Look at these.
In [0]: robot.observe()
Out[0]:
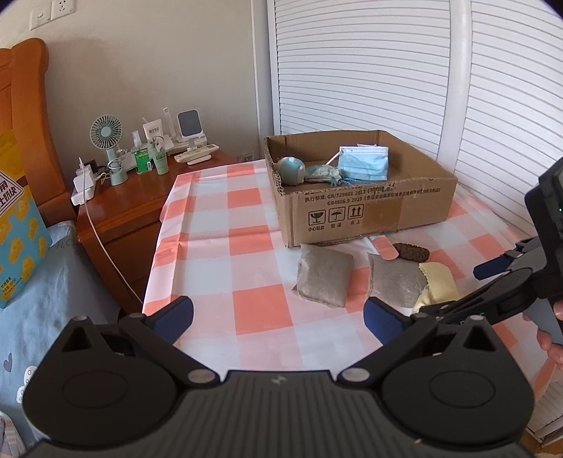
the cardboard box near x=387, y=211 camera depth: 31.2 cm
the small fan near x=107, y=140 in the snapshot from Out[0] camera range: 60.2 cm
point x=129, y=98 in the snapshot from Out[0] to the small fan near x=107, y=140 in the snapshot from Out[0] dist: 24.0 cm
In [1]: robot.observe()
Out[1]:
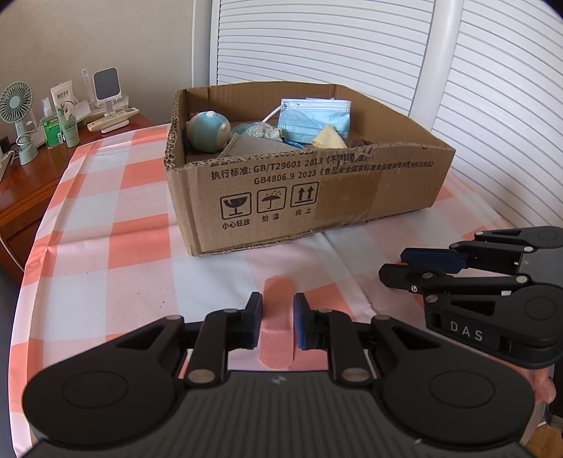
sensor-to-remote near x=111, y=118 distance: 48.9 cm
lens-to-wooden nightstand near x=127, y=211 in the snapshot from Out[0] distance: 54.2 cm
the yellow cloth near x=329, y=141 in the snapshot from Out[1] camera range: 26.4 cm
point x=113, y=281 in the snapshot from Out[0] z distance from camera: 58.6 cm
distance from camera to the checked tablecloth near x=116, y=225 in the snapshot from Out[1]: 20.8 cm
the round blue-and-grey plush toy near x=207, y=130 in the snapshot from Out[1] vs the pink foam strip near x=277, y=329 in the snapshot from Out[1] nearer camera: the pink foam strip
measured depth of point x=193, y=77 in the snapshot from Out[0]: 81.7 cm
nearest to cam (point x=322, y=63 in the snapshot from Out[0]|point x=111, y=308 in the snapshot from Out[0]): point x=111, y=308 in the snapshot from Out[0]
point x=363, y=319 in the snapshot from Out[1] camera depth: 16.7 cm
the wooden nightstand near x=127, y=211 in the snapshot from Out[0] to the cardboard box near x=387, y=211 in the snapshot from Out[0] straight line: 54.5 cm
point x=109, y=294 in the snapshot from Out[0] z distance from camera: 60.0 cm
